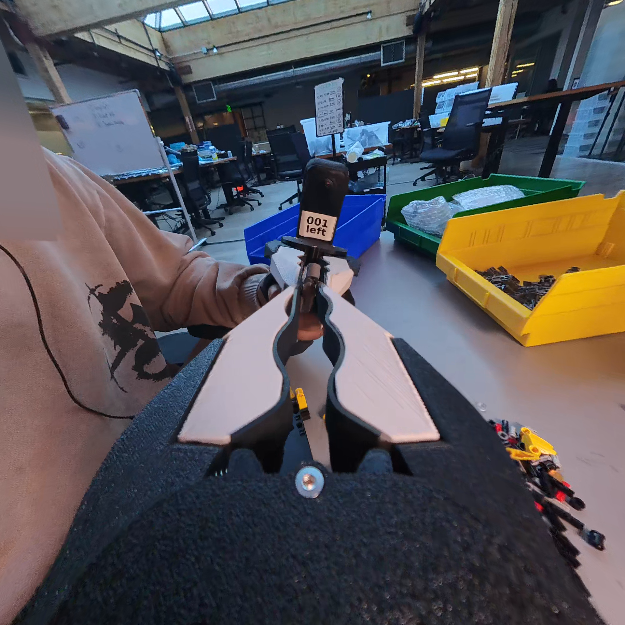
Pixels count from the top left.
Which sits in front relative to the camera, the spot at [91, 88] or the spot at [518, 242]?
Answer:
The spot at [518, 242]
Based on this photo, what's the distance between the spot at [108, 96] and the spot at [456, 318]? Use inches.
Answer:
133.9 inches
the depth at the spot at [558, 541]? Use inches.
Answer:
6.6 inches
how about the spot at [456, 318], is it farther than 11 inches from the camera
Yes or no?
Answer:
Yes
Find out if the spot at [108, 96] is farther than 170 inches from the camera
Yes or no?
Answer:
No
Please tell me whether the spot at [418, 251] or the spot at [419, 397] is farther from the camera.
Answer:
The spot at [418, 251]
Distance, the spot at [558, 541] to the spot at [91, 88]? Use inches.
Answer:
308.2 inches
